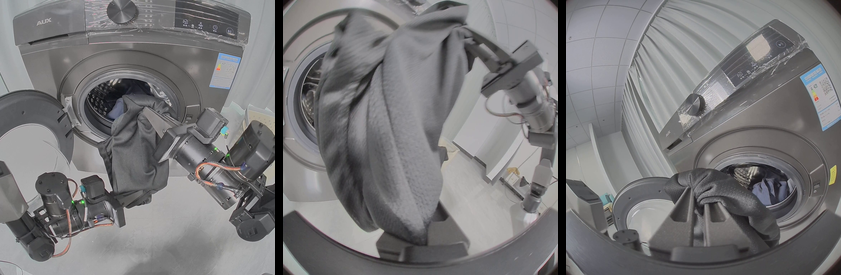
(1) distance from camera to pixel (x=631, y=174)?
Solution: 293.9 cm
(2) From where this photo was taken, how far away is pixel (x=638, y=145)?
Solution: 195.0 cm
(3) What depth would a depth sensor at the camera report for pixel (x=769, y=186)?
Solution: 35.8 cm
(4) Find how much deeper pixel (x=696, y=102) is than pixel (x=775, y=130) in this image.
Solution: 6.3 cm
